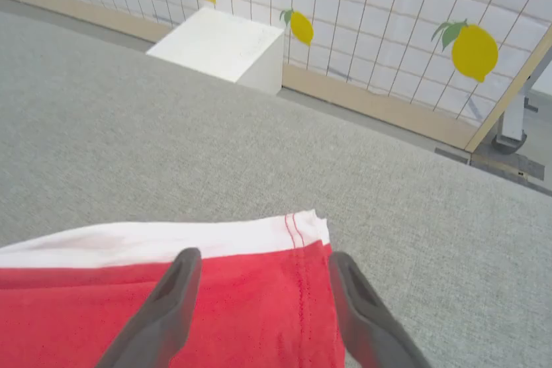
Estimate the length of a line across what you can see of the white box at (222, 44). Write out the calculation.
Actual span ≈ 25.0 cm
Edges: (174, 29), (282, 63)
Span in the image = sqrt((282 - 174)^2 + (63 - 29)^2) = 113 px
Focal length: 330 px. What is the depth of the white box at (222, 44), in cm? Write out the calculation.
Depth = focal length * actual span / span in the image = 330 * 25.0 / 113 = 73.0 cm
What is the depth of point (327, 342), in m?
0.153
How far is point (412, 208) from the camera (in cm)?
20.6
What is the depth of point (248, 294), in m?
0.166
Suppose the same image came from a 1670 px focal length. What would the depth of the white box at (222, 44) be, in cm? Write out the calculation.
Depth = focal length * actual span / span in the image = 1670 * 25.0 / 113 = 369.5 cm
